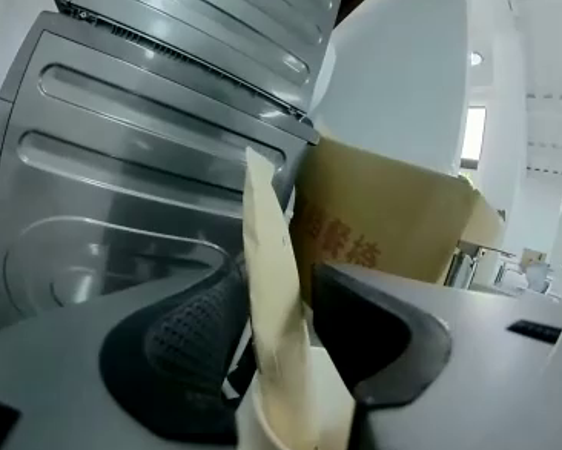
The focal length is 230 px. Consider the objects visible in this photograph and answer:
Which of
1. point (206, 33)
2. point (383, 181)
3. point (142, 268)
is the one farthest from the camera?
point (383, 181)

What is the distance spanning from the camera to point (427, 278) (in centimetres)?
42.7

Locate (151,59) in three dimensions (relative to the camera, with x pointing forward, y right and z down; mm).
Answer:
(232, -180, -217)

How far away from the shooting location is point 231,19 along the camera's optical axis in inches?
10.27

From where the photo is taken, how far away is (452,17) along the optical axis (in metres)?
0.745

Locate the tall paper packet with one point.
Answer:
(267, 244)

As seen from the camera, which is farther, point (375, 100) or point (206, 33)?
point (375, 100)

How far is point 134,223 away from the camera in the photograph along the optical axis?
12.43 inches

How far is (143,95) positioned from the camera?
0.250 m

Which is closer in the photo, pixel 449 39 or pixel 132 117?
pixel 132 117

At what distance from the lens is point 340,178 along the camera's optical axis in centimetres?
58.8

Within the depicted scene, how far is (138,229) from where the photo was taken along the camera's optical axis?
0.323m

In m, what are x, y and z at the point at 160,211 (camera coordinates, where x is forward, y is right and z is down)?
(0.332, -0.183, -0.014)

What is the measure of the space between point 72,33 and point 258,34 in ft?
0.940

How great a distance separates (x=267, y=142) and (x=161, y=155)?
18.1 centimetres

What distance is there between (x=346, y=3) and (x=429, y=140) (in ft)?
3.868

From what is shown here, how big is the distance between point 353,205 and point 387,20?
141.4 cm

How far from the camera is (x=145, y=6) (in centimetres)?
19.2
